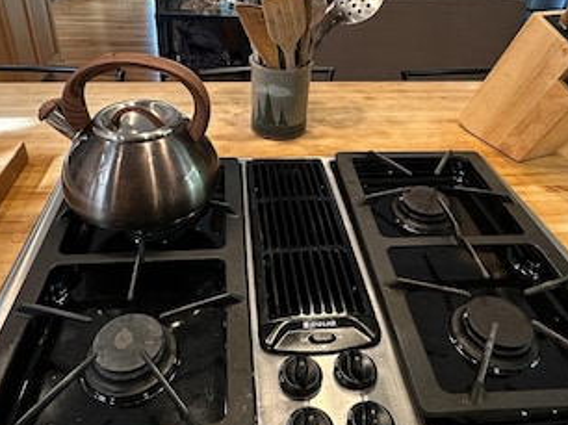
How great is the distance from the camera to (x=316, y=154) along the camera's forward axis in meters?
0.91

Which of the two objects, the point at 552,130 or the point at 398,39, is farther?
the point at 398,39

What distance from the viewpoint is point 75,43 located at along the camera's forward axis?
3939 millimetres

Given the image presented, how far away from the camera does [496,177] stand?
84cm

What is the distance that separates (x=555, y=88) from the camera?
32.9 inches

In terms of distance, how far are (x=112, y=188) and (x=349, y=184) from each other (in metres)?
0.37

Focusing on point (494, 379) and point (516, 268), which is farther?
point (516, 268)

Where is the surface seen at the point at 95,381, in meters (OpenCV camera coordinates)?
(-0.19, 0.17, 0.51)

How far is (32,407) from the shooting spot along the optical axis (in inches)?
18.9

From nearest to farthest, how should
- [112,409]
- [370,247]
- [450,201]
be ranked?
[112,409] < [370,247] < [450,201]

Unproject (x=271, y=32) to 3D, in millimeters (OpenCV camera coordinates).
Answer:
(-21, -308, 793)

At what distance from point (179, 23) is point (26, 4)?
94 centimetres

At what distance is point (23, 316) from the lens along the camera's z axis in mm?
558

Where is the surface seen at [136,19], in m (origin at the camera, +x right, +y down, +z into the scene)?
(-1.45, -1.92, 4.58)

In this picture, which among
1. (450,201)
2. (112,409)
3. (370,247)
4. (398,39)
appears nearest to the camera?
(112,409)

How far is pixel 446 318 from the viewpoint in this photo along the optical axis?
0.61 metres

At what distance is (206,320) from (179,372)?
7 cm

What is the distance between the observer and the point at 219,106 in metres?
1.05

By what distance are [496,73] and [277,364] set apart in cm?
74

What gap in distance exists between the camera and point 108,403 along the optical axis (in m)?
0.51

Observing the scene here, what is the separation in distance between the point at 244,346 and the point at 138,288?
165 millimetres

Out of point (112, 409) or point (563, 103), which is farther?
point (563, 103)

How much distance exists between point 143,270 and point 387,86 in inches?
32.6
